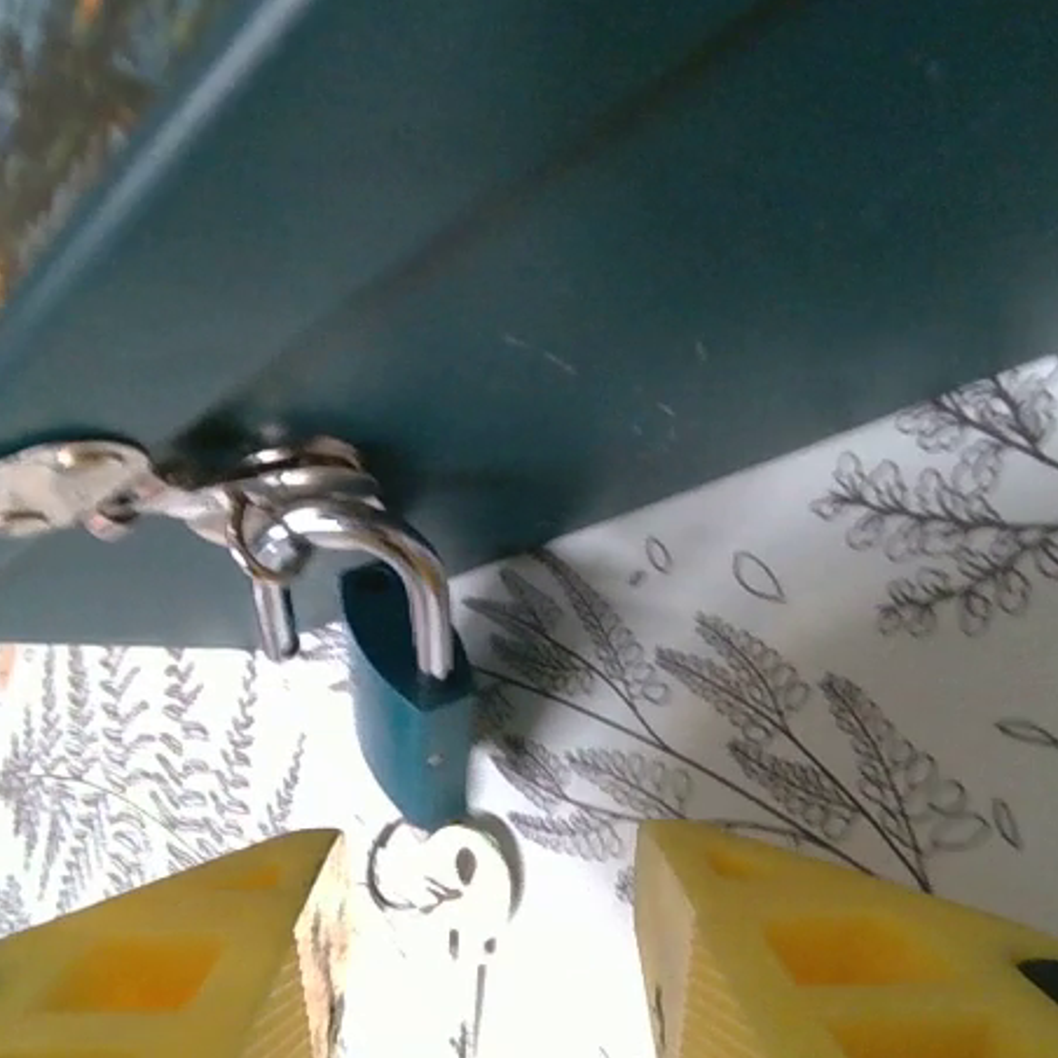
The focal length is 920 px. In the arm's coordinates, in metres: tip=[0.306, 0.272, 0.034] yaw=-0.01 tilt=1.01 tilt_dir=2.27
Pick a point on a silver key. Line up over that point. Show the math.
Silver key: at (459, 867)
Where the gripper would land: (616, 852)
Error right in the picture ≈ -0.027 m
Error up in the picture ≈ -0.003 m
Picture right, in the arm's axes = (cos(yaw), sin(yaw)) = (cos(-0.01), sin(-0.01)) = (1.000, -0.010)
Picture up, in the arm's axes = (-sin(yaw), cos(yaw)) = (0.010, 1.000)
Move = error right × picture right + error up × picture up = -0.027 × (1.000, -0.010) + (-0.003) × (0.010, 1.000) = (-0.027, -0.003) m
Goal = tip + move = (0.306, 0.272) + (-0.027, -0.003) = (0.279, 0.269) m
Distance to move = √((-0.027)² + (-0.003)²) = 0.027 m
Lined up before the move (within 0.02 m)? 0.027 ≥ 0.02, so no
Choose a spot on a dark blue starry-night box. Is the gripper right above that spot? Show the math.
Dark blue starry-night box: at (712, 169)
Where the gripper would land: (616, 852)
Error right in the picture ≈ 0.048 m
Error up in the picture ≈ 0.043 m
Picture right, in the arm's axes = (cos(yaw), sin(yaw)) = (cos(-0.01), sin(-0.01)) = (1.000, -0.010)
Picture up, in the arm's axes = (-sin(yaw), cos(yaw)) = (0.010, 1.000)
Move = error right × picture right + error up × picture up = 0.048 × (1.000, -0.010) + 0.043 × (0.010, 1.000) = (0.048, 0.043) m
Goal = tip + move = (0.306, 0.272) + (0.048, 0.043) = (0.354, 0.315) m
Distance to move = √(0.048² + 0.043²) = 0.064 m
Lined up (within 0.02 m)? 0.064 ≥ 0.02, so no
